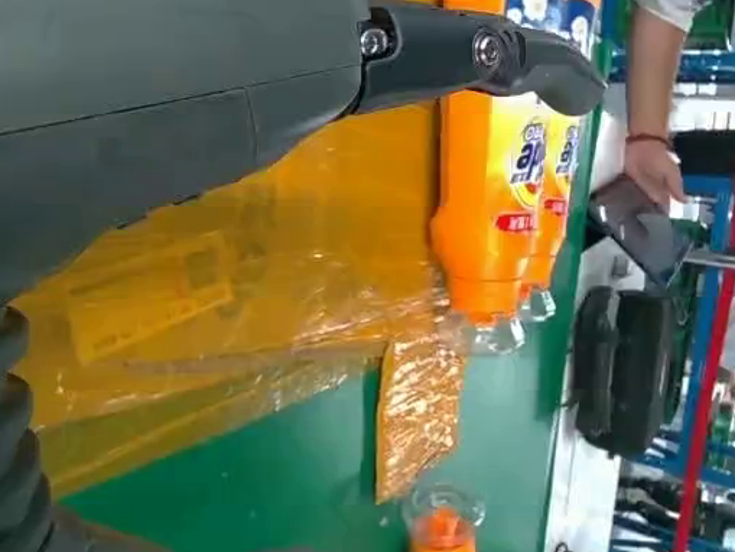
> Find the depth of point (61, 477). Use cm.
24.2 centimeters
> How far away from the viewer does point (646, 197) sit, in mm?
834 millimeters
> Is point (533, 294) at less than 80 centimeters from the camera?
yes
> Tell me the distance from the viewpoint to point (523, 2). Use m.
0.364 meters
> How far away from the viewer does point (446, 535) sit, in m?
0.472 meters
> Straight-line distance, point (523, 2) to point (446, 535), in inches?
15.0 inches
